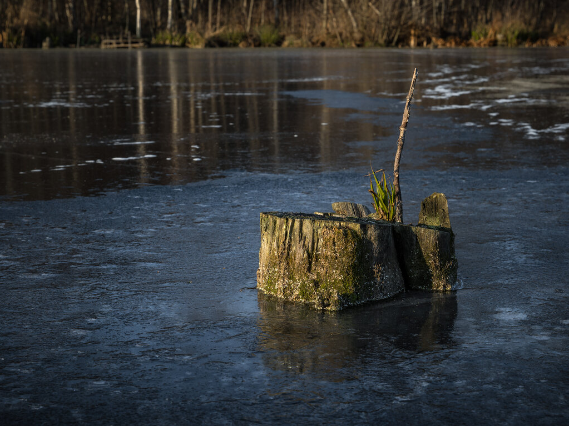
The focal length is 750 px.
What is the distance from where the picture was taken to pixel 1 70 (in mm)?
26313

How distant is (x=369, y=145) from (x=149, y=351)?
7133 millimetres

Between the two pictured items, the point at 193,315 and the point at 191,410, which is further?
the point at 193,315

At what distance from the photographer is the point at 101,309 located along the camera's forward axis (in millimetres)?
4387

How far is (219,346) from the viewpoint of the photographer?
3.86 meters

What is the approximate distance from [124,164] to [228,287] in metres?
4.68

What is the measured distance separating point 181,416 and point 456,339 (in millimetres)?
1600

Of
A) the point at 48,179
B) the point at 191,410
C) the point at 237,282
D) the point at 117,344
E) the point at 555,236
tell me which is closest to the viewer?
the point at 191,410

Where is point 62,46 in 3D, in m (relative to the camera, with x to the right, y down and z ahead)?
(-14.59, -10.91, 49.09)

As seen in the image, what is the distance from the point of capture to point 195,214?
6.62 meters

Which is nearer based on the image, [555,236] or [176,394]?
[176,394]

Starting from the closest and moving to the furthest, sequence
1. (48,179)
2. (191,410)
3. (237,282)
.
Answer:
(191,410), (237,282), (48,179)

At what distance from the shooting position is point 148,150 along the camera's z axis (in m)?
10.1

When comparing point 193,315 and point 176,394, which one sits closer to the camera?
point 176,394

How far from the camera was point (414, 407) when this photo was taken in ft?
10.5

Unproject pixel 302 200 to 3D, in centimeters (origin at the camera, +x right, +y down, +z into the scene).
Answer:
(17, -11, 706)

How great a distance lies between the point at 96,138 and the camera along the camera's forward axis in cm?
1121

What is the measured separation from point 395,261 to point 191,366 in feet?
5.31

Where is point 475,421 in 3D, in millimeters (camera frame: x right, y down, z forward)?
(779, 852, 3096)

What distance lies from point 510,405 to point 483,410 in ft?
0.44

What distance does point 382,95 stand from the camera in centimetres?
1737

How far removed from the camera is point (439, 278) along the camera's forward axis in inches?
186

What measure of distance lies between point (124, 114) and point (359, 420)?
462 inches
